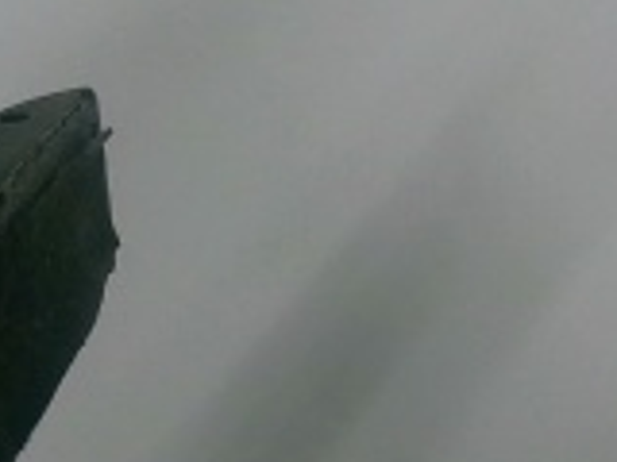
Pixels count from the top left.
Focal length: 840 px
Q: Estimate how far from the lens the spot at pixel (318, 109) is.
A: 17.7 centimetres.
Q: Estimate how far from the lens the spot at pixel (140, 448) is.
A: 16.7 centimetres.
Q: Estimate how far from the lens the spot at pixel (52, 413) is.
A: 16.8 centimetres.
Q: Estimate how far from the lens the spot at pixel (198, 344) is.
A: 17.0 centimetres.
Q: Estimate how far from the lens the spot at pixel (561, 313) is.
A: 17.1 centimetres.
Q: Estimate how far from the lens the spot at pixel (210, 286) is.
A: 17.2 centimetres.
